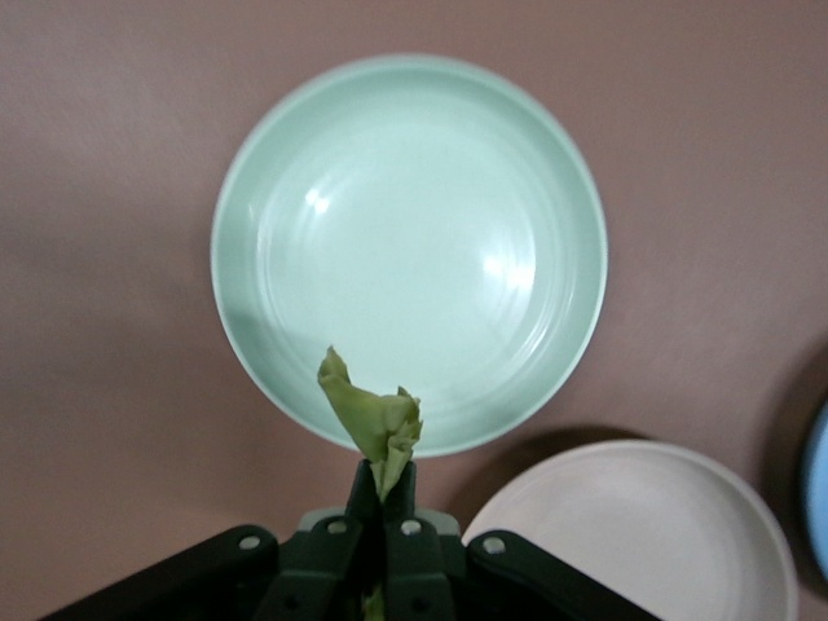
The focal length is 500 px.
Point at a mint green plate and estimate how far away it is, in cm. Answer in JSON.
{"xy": [409, 252], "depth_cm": 26.9}
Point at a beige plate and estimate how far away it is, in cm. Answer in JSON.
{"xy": [634, 537], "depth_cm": 28.9}
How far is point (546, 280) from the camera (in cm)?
26.8
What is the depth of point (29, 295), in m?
0.270
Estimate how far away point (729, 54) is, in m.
0.269
